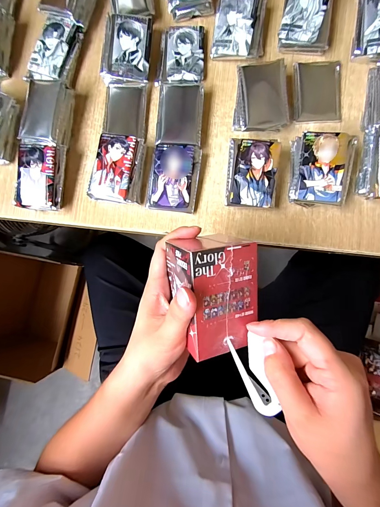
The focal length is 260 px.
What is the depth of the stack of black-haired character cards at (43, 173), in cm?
35.6
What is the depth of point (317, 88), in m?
0.358
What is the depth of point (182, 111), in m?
0.357
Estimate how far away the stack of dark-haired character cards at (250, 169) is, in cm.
34.7
